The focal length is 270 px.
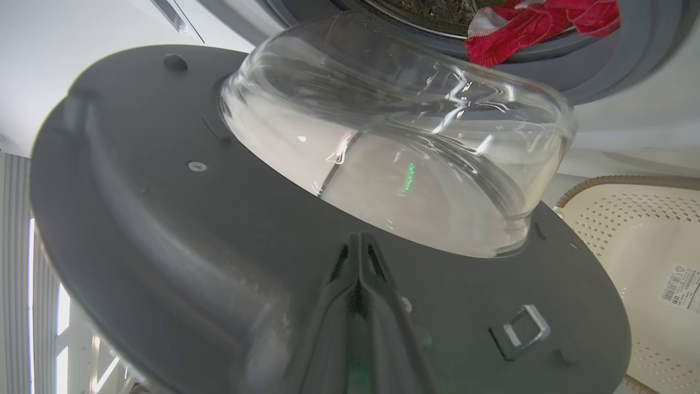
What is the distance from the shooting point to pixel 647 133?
0.941 ft

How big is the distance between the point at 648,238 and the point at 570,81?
0.247 m

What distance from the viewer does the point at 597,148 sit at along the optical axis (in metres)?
0.368

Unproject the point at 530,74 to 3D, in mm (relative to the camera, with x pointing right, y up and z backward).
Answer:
(210, 169, -301)

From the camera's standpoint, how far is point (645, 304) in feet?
1.147

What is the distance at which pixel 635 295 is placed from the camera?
0.349 meters

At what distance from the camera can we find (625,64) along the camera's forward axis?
231 mm

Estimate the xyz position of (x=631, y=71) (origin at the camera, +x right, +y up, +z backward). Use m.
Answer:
(0.253, 0.134, -0.224)

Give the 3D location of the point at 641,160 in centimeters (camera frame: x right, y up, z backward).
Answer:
(38.6, 8.0, -33.5)

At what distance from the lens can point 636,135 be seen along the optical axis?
30.2 cm

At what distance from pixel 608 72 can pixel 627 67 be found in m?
0.017

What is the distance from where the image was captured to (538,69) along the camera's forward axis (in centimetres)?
29.8

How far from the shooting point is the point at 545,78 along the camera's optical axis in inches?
11.53

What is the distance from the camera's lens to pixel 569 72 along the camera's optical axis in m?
0.277
